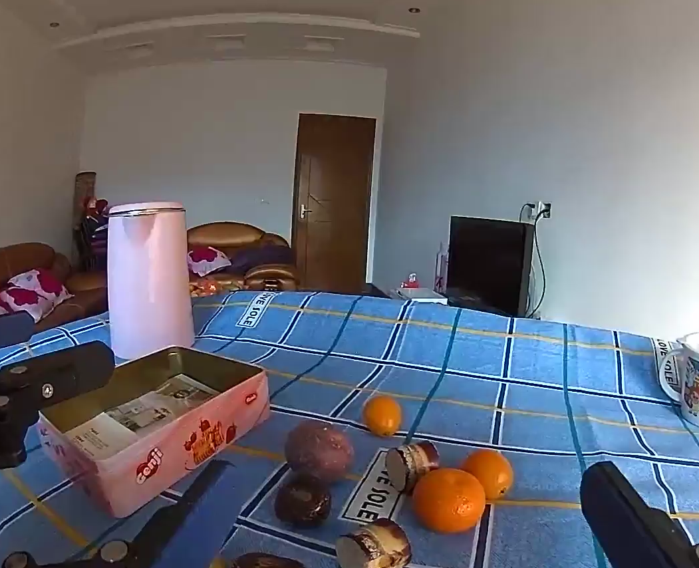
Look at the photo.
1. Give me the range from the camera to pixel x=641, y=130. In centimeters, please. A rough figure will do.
114
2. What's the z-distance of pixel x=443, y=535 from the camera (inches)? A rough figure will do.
9
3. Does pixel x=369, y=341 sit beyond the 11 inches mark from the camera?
yes
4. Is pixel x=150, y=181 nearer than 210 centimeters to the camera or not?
no
